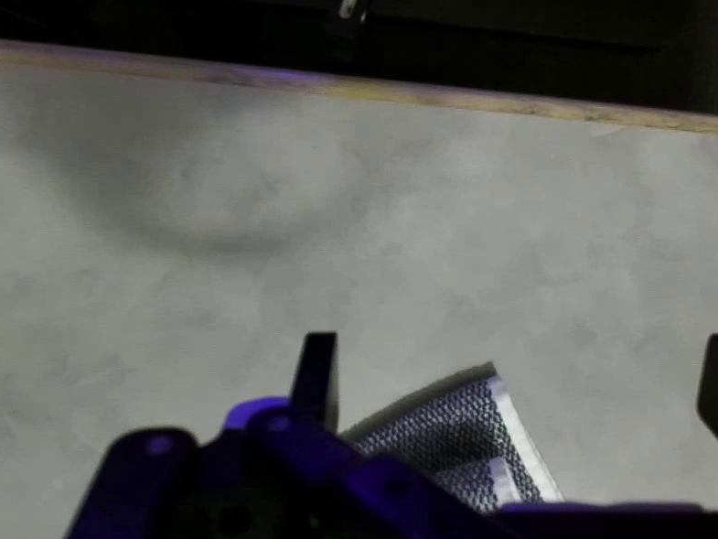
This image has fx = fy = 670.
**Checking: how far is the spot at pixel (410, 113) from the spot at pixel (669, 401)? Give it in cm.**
21.8

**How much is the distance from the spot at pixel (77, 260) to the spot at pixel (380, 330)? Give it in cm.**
15.7

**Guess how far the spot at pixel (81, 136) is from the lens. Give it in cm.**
34.3

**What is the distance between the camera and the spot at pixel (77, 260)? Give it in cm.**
34.4

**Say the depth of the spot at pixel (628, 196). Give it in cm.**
36.5

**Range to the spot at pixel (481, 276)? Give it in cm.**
36.0

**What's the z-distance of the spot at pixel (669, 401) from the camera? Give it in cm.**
37.1

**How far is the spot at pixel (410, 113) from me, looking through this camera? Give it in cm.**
35.4

